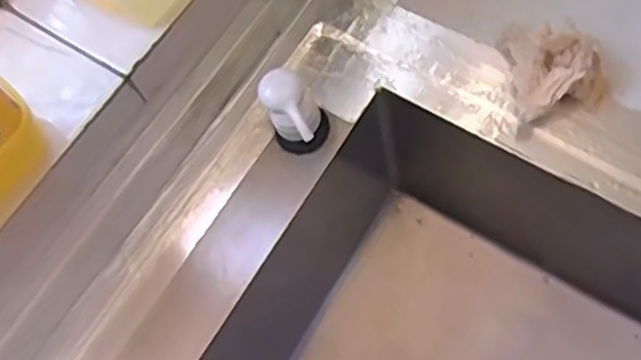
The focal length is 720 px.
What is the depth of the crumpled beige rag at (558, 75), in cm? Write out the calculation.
Endpoints: (509, 81), (606, 81)
Physical size ≈ 7.6 cm
Size in pixels = 606 - 509 = 97 px
Distance = focal length * physical size / size in pixels = 720 * 7.6 / 97 = 56.4 cm
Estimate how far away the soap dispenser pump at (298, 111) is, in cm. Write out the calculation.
Endpoints: (276, 68), (312, 152)
Physical size ≈ 6.6 cm
Size in pixels = sqrt((312 - 276)^2 + (152 - 68)^2) = 91 px
Distance = focal length * physical size / size in pixels = 720 * 6.6 / 91 = 52.2 cm
